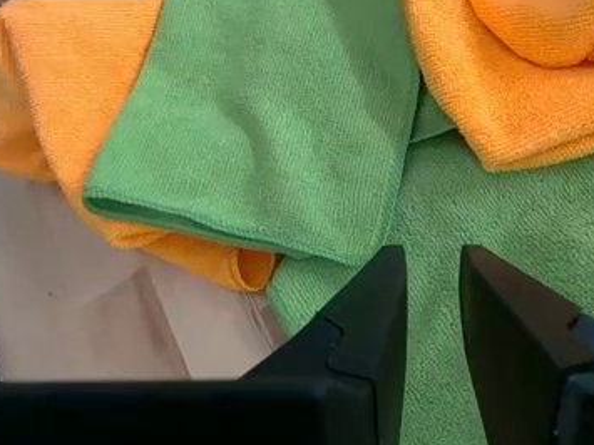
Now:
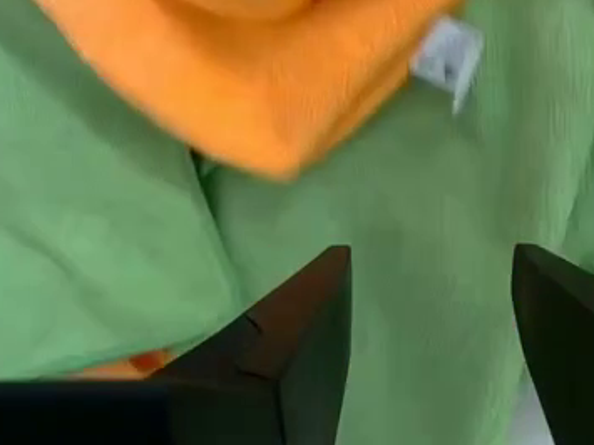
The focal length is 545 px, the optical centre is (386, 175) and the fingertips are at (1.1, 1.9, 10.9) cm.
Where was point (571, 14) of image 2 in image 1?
out of view
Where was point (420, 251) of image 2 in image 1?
[585, 266]
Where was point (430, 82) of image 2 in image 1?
out of view
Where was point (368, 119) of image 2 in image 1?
[577, 159]
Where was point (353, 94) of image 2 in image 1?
[585, 131]
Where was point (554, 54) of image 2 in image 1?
out of view
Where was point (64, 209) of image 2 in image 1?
[289, 107]
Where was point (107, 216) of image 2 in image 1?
[319, 129]
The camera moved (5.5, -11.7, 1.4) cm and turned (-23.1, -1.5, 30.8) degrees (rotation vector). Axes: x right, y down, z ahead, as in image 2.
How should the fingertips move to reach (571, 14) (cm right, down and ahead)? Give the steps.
In image 1: out of view, so can't triangulate
Depth ≈ 16.5 cm
Right of the camera = (x − centre x) × depth / focal length = (571 − 386) × 16.5 / 545 = 5.6 cm
Down from the camera = (y − centre y) × depth / focal length = (14 − 175) × 16.5 / 545 = -4.9 cm
From the fingertips = (right, down, depth) − fingertips = (5.6, -4.9, 16.5) − (1.1, 1.9, 10.9) = (4.5, -6.8, 5.6) cm
Would the fingertips close on that exact spot? no
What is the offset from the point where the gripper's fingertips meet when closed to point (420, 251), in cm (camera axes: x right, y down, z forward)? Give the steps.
In image 1: (585, 266)
Lens distortion: small
Corrected for the turn = (585, 266) rotated by (23.1, 1.5, -30.8) degrees = (571, -75)
Parallax in y = -75 − 251 = -326 px
Pixels from centre = -75 − 175 = -250 px
Depth = (focal length × move down − pixels from centre × move ahead) / parallax = (545 × (-11.7) − (-250) × 1.4) / (-326) = (-6376.5 − (-350)) / (-326) = -6026.5 / (-326) = 18.5 cm
Right of the camera = (x − centre x) × depth / focal length = (420 − 386) × 18.5 / 545 = 1.2 cm
Down from the camera = (y − centre y) × depth / focal length = (251 − 175) × 18.5 / 545 = 2.6 cm
From the fingertips = (right, down, depth) − fingertips = (1.2, 2.6, 18.5) − (1.1, 1.9, 10.9) = (0.1, 0.7, 7.6) cm
Would the fingertips close on that exact spot? no
